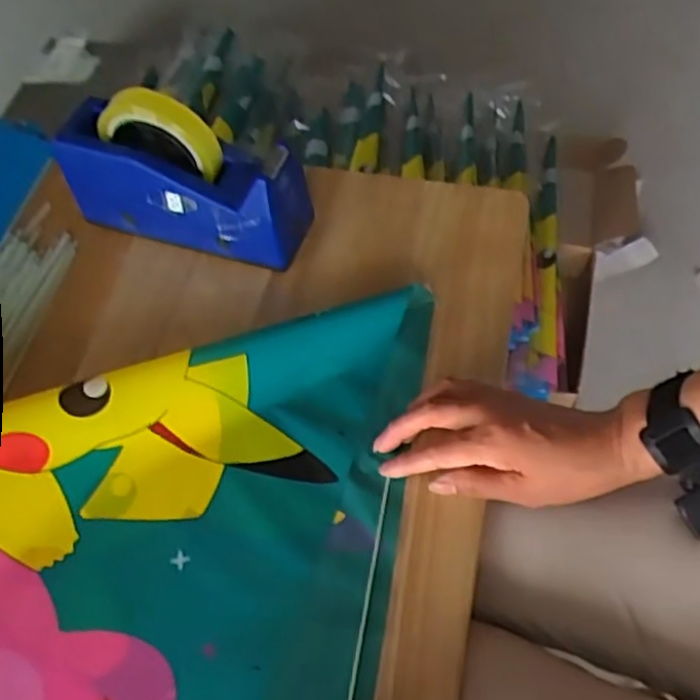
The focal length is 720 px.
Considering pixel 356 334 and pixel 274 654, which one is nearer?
pixel 274 654

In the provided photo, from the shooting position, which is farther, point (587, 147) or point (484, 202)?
point (587, 147)

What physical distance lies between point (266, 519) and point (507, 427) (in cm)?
18.2

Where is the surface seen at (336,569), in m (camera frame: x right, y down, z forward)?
(-0.009, 0.148, 0.485)

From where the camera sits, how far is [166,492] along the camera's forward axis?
1.725 feet

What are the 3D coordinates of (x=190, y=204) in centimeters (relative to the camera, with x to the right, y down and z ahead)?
(-13.1, -11.9, 58.7)

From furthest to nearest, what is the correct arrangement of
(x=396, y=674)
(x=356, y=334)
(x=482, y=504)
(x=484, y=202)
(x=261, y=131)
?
(x=261, y=131)
(x=484, y=202)
(x=356, y=334)
(x=482, y=504)
(x=396, y=674)

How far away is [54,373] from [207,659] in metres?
0.31

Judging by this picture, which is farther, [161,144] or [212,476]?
[161,144]

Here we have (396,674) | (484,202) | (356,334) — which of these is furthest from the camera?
(484,202)

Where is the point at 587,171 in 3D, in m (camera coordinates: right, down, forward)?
(0.441, -0.330, 1.329)

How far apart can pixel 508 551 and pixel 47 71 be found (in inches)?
55.97

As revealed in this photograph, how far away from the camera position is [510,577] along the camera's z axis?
49.1cm

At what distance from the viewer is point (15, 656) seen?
47.4 cm

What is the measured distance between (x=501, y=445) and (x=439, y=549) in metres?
0.09

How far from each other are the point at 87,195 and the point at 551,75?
106.1cm

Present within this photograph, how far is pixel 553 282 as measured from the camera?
1100mm

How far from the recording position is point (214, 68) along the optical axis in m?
1.31

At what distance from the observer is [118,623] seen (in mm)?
479

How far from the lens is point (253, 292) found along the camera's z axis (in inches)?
24.66

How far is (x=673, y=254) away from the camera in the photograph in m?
1.22

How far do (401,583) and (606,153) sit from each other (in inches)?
42.75

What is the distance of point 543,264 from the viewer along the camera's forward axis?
43.79 inches
